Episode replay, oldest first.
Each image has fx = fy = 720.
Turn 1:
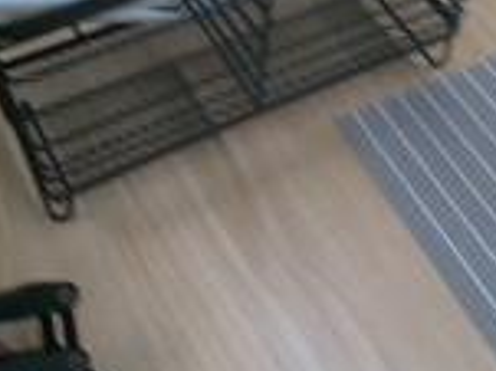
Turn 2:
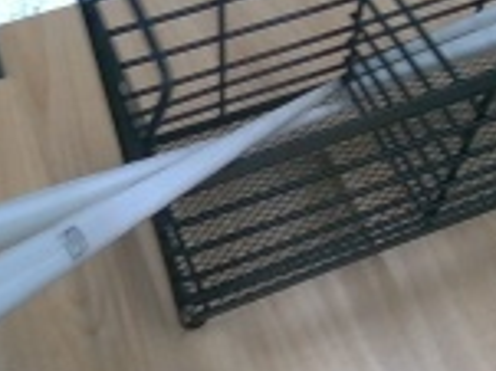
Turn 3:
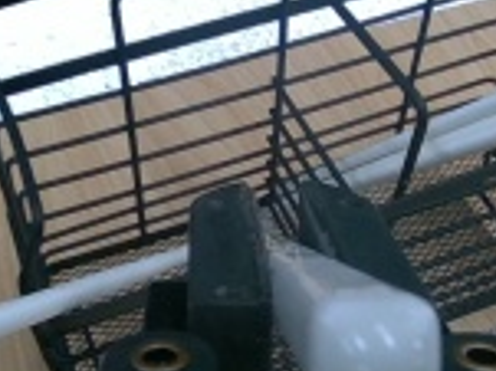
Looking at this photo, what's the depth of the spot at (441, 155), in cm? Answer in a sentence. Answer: The spot at (441, 155) lies at roughly 24.3 cm from the camera.
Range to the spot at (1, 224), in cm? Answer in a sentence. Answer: The z-distance from the camera to the spot at (1, 224) is 33.1 cm.
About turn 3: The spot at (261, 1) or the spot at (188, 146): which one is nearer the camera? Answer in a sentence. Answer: Measured from the camera, the closer of the spot at (261, 1) and the spot at (188, 146) is the spot at (188, 146).
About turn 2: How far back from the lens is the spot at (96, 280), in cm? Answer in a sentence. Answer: Along the camera's viewing axis, the spot at (96, 280) is 29.3 cm out.
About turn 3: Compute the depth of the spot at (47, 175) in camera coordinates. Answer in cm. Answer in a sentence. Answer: The camera is separated from the spot at (47, 175) by 34.7 cm.
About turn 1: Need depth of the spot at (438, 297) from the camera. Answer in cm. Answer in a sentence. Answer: The distance from the camera to the spot at (438, 297) is 29.3 cm.
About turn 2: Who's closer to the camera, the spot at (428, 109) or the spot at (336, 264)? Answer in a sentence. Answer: Measured from the camera, the closer of the spot at (428, 109) and the spot at (336, 264) is the spot at (428, 109).
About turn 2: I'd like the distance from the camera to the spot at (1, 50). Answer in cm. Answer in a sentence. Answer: Along the camera's viewing axis, the spot at (1, 50) is 36.1 cm out.
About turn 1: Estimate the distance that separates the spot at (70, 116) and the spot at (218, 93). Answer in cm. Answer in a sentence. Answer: Measured in 3D, the distance from the spot at (70, 116) to the spot at (218, 93) is 7.2 cm.
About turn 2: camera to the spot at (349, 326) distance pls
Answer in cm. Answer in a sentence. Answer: The depth of the spot at (349, 326) is 28.0 cm.
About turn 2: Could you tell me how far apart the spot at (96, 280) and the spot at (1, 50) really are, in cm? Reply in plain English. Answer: Straight-line distance, the spot at (96, 280) to the spot at (1, 50): 14.3 cm.
